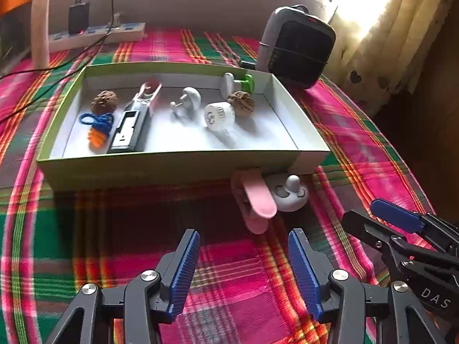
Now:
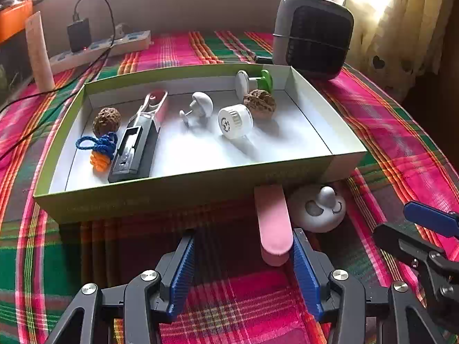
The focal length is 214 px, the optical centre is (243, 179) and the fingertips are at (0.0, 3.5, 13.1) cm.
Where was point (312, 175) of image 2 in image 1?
[281, 166]
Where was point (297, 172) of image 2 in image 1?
[270, 162]
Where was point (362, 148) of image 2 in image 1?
[327, 149]
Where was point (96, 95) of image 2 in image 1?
[94, 78]
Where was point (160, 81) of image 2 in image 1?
[156, 73]
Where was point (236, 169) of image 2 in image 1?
[222, 152]
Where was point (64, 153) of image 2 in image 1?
[63, 126]
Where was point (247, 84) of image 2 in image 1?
[232, 85]
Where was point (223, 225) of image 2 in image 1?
[205, 200]
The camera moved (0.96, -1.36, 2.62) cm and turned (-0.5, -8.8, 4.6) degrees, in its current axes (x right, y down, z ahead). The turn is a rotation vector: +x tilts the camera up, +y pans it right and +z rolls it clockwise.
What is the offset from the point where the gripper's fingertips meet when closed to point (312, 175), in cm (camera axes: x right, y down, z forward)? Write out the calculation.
Match in image 1: (281, 166)
Lens distortion: small
Corrected for the turn = (281, 166) rotated by (0.5, 8.8, -4.6) degrees = (315, 159)
Shift in y = 159 - 175 = -16 px
Pixels from centre = 159 - 179 = -20 px
Depth = (focal length * move down - pixels from centre * move ahead) / shift = (214 * (-1.36) - (-20) * 2.62) / (-16) = (-291.04 - (-52.4)) / (-16) = -238.64 / (-16) = 14.9 cm
Right of the camera = (x - centre x) * depth / focal length = (312 - 243) * 14.9 / 214 = 4.8 cm
Down from the camera = (y - centre y) * depth / focal length = (175 - 179) * 14.9 / 214 = -0.3 cm
Offset = (right, down, depth) - fingertips = (4.8, -0.3, 14.9) - (0.0, 3.5, 13.1) = (4.8, -3.8, 1.8) cm
Between the fingers? no
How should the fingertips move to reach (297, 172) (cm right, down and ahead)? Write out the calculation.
Match in image 1: (270, 162)
Lens distortion: small
Corrected for the turn = (270, 162) rotated by (0.5, 8.8, -4.6) degrees = (303, 156)
Shift in y = 156 - 172 = -16 px
Pixels from centre = 156 - 179 = -23 px
Depth = (focal length * move down - pixels from centre * move ahead) / shift = (214 * (-1.36) - (-23) * 2.62) / (-16) = (-291.04 - (-60.26)) / (-16) = -230.78 / (-16) = 14.4 cm
Right of the camera = (x - centre x) * depth / focal length = (297 - 243) * 14.4 / 214 = 3.6 cm
Down from the camera = (y - centre y) * depth / focal length = (172 - 179) * 14.4 / 214 = -0.5 cm
Offset = (right, down, depth) - fingertips = (3.6, -0.5, 14.4) - (0.0, 3.5, 13.1) = (3.6, -4.0, 1.3) cm
Between the fingers? no
